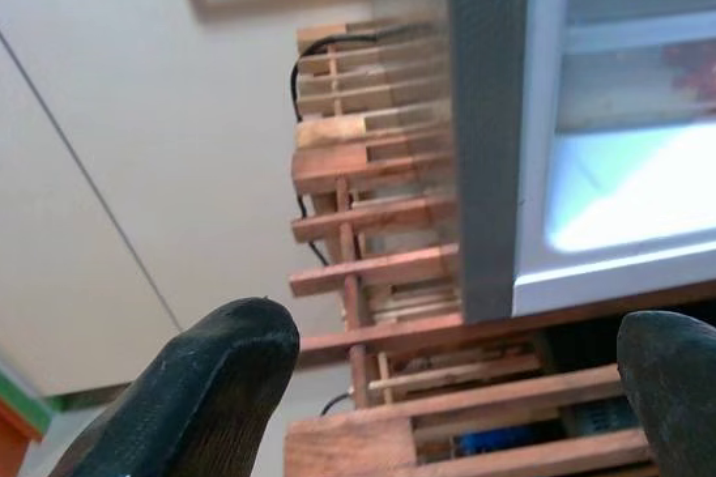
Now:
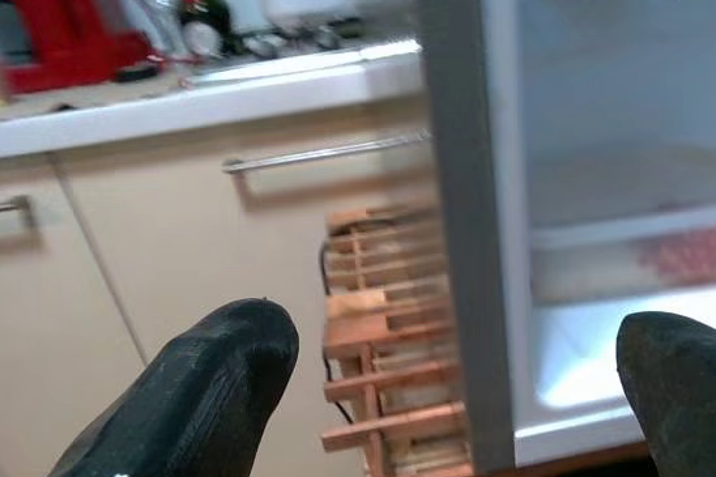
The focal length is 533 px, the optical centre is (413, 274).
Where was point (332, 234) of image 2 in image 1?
[304, 52]
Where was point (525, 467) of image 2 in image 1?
[523, 316]
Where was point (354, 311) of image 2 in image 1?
[329, 140]
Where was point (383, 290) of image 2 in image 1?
[363, 117]
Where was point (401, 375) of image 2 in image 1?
[382, 213]
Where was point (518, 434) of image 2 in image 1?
[518, 281]
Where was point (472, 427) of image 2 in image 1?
[465, 273]
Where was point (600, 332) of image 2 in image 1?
[621, 165]
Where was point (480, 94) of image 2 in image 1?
out of view
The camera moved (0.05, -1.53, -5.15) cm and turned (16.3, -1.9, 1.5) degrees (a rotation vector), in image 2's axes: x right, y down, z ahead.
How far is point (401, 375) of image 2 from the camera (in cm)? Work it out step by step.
In image 1: (382, 213)
Lens distortion: small
Without the rotation = (382, 213) rotated by (-16.3, 1.9, -1.5) degrees = (400, 366)
Shift in y = 366 - 375 = -9 px, too small to triangulate
Estimated depth: about 36.7 cm
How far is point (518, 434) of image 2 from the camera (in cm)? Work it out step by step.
In image 1: (518, 281)
Lens distortion: small
Without the rotation = (518, 281) rotated by (-16.3, 1.9, -1.5) degrees = (544, 435)
Shift in x = 544 - 518 = 26 px
Pixels from centre = 544 - 413 = 131 px
Depth = (focal length * move right - pixels from centre * move ahead) / shift = (533 * 0.05 - 131 * (-5.15)) / 26 = (26.65 - (-674.65)) / 26 = 701.3 / 26 = 27.0 cm
